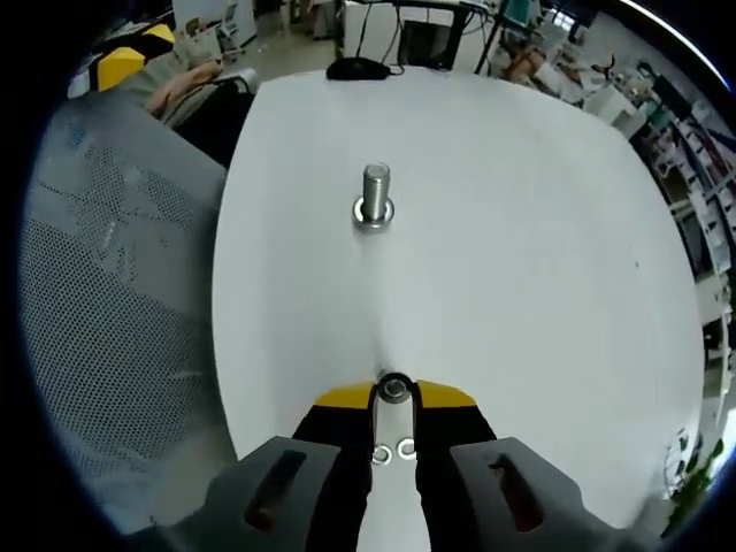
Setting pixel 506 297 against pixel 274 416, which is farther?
pixel 506 297

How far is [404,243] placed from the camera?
0.222 metres

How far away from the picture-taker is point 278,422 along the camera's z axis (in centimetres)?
15.9

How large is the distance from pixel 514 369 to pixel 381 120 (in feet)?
1.111

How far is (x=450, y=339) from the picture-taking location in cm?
19.5

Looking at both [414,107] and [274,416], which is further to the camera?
[414,107]

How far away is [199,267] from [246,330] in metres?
0.103

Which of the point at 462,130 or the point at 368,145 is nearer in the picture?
the point at 368,145

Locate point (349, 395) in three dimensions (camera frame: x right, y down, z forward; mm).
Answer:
(-15, 50, 92)

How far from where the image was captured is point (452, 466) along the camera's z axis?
0.161ft

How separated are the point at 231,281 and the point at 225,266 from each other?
1.8cm

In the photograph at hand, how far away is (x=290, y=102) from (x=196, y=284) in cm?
30.5

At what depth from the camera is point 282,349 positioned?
18.0 centimetres

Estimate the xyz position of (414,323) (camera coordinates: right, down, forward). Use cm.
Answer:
(2.5, 3.9, 19.7)

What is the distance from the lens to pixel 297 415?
163mm

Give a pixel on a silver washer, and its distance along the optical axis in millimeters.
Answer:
(393,386), 122 millimeters

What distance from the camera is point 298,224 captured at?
0.219m

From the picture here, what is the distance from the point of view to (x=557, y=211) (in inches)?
10.29
